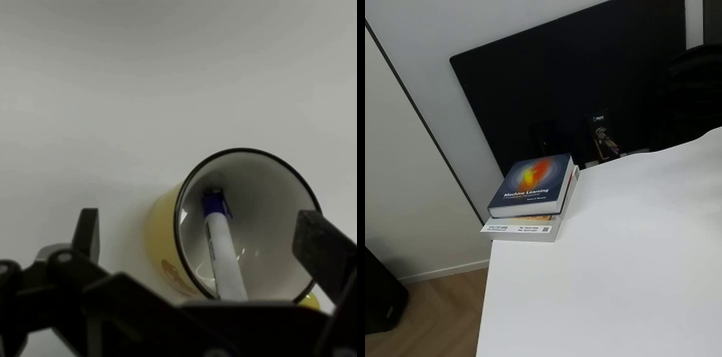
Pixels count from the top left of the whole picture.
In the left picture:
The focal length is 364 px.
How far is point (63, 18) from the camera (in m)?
0.303
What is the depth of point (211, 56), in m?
0.325
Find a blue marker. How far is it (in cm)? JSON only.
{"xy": [224, 252], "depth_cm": 20.5}
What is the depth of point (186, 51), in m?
0.320
